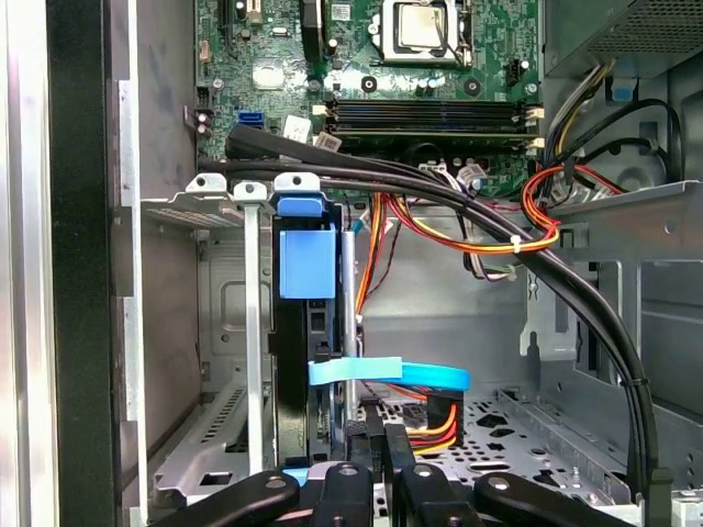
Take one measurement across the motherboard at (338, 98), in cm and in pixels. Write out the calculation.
Real size ~ 24.6 cm
Edge pixels: (196, 98), (539, 98)
Size in the image = 539 - 196 = 343 px
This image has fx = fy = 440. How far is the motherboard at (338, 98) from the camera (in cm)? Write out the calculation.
Depth = focal length * real size / size in the image = 440 * 24.6 / 343 = 31.6 cm
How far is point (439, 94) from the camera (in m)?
0.311
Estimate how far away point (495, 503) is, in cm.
10.0
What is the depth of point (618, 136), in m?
0.330
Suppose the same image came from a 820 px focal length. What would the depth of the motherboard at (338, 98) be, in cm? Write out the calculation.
Depth = focal length * real size / size in the image = 820 * 24.6 / 343 = 58.8 cm
